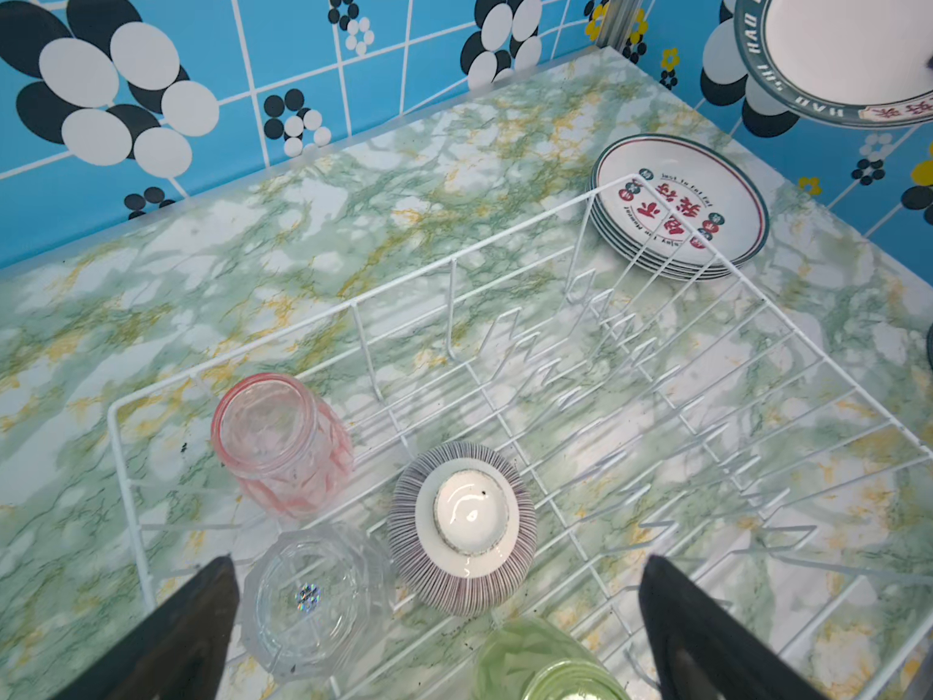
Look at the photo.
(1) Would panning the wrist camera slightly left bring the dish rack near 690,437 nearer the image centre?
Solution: no
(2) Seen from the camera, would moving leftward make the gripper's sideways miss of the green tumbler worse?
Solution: yes
